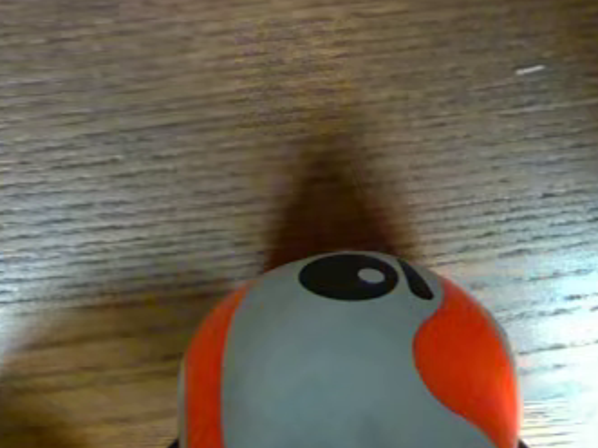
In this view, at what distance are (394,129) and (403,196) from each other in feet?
0.040

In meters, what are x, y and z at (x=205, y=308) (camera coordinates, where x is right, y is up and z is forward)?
(-0.017, -0.016, 0.113)

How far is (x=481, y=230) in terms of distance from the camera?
104 mm

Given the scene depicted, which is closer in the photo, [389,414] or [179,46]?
[389,414]

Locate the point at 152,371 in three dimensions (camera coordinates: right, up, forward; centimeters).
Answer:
(-2.9, -3.0, 12.1)

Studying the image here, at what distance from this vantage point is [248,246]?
0.108 meters

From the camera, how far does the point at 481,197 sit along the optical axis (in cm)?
10.2

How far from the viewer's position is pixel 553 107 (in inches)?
3.74

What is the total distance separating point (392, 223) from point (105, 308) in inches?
2.24

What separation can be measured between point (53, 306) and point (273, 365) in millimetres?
64

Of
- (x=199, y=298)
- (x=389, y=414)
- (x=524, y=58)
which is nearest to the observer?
(x=389, y=414)

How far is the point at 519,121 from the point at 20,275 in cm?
9.3

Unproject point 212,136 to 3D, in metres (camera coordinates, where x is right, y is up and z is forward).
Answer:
(-0.014, 0.015, 0.100)

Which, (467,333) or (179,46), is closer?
(467,333)

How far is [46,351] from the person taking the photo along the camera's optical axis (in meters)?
0.120

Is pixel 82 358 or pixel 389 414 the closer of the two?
pixel 389 414

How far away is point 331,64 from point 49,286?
66 mm

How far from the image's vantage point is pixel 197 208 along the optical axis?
10.6 cm

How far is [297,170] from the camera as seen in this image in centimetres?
10.1

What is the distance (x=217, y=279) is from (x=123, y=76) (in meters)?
0.039

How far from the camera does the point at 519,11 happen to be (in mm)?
89

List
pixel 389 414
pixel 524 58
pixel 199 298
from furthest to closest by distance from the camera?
pixel 199 298 > pixel 524 58 > pixel 389 414

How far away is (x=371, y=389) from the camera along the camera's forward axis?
2.57 inches
